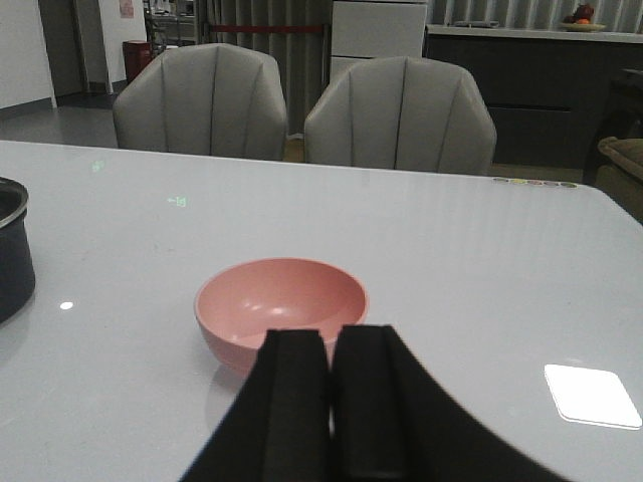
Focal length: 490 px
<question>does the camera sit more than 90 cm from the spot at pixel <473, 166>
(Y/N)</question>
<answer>Y</answer>
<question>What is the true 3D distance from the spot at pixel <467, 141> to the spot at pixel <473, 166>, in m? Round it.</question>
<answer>0.07</answer>
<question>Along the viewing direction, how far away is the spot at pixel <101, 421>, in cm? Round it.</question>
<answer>34</answer>
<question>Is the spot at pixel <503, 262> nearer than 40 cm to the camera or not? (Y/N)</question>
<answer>N</answer>
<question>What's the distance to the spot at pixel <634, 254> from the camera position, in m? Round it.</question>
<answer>0.63</answer>
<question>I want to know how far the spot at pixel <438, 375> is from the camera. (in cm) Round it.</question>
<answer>40</answer>
